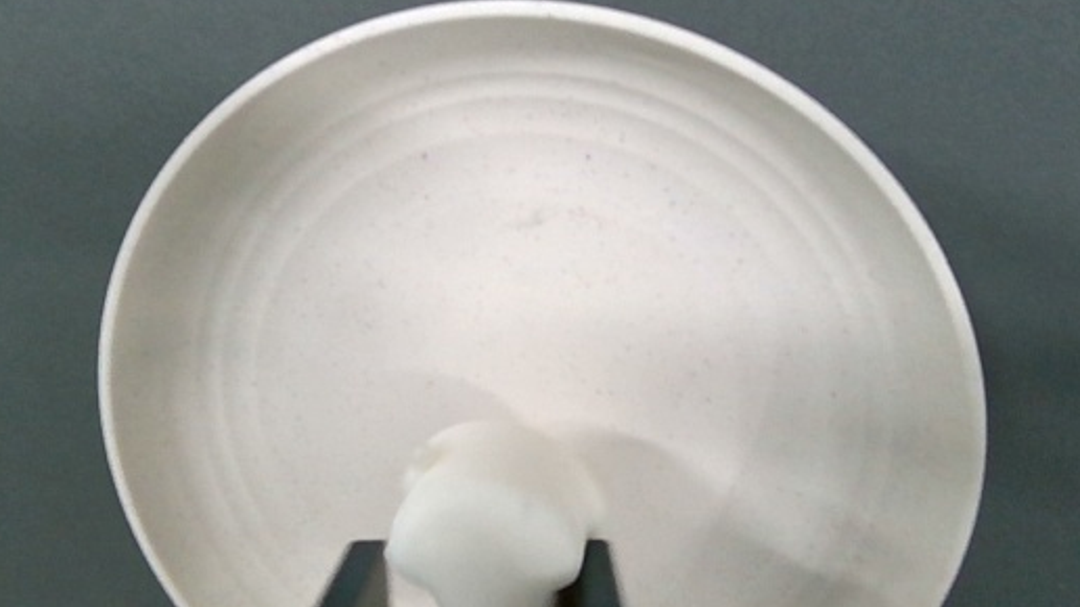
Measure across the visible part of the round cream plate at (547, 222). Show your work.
Physical span ~ 19.0 cm
Edge pixels: (104, 313), (976, 355)
Span in pixels = sqrt((976 - 104)**2 + (355 - 313)**2) = 873 px
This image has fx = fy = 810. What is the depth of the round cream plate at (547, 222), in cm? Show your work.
Distance from the camera = focal length * physical span / span in pixels = 810 * 19.0 / 873 = 17.6 cm
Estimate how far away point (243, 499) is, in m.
0.214
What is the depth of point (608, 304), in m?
0.193
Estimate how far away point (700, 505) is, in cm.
20.6
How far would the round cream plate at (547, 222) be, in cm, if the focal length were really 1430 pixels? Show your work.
Distance from the camera = focal length * physical span / span in pixels = 1430 * 19.0 / 873 = 31.1 cm
